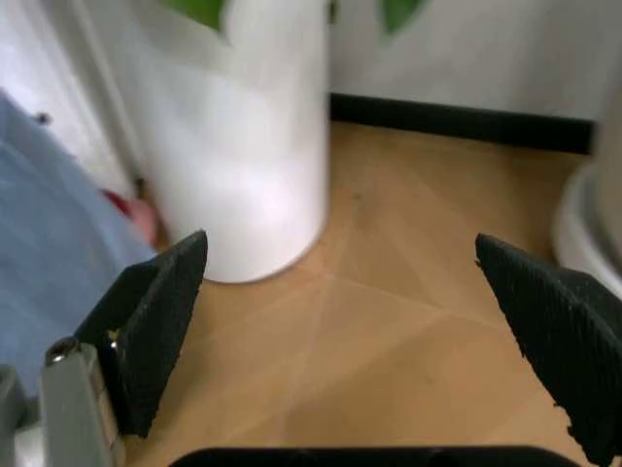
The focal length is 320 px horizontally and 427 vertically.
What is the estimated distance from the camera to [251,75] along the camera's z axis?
0.415 metres

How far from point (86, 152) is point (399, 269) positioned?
2.188 feet

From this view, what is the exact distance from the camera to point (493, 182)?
707 mm

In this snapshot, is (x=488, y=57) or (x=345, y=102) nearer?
(x=488, y=57)

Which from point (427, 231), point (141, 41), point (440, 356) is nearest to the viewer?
point (141, 41)

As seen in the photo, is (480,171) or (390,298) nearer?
(390,298)

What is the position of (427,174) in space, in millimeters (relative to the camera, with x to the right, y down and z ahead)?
(281, -112, 746)

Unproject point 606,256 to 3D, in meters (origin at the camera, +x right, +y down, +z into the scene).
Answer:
(0.385, 0.017, 0.404)

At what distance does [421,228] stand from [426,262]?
0.072m

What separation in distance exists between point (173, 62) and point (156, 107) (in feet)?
0.193

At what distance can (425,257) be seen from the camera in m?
0.599

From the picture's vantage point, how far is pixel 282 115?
0.472 meters

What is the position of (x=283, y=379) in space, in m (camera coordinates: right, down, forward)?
(-0.038, 0.162, 0.483)

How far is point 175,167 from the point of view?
1.532 feet

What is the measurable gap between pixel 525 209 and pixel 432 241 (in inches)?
8.32

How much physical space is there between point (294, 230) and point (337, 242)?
0.099m

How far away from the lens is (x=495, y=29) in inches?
27.20

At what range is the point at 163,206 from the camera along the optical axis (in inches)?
20.99

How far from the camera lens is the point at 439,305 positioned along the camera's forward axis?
0.534 meters

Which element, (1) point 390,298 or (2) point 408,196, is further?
(2) point 408,196

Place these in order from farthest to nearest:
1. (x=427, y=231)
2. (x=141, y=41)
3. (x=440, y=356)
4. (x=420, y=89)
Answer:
(x=420, y=89)
(x=427, y=231)
(x=440, y=356)
(x=141, y=41)

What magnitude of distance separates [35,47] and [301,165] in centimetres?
50.6

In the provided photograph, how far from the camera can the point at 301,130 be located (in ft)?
1.708
